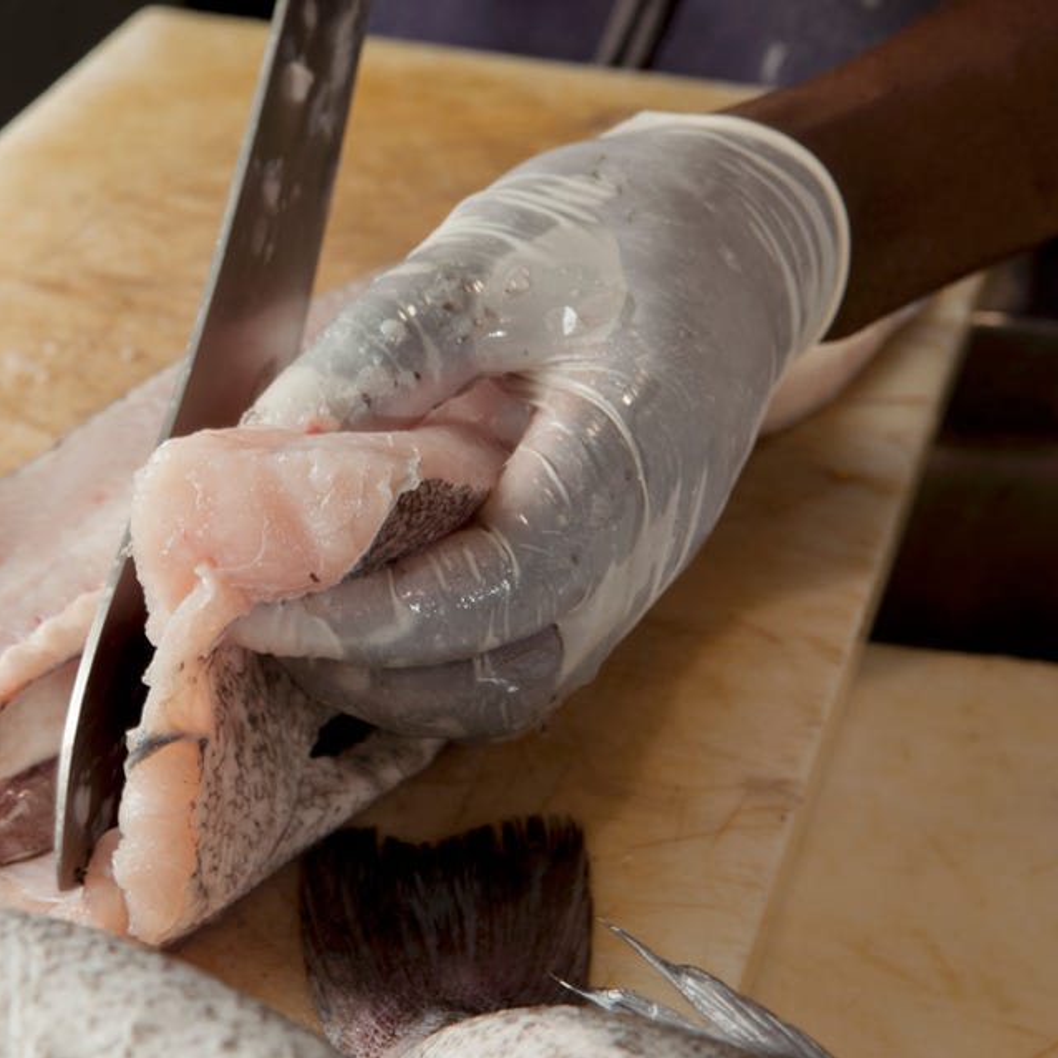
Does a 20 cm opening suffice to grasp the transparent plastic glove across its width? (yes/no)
yes
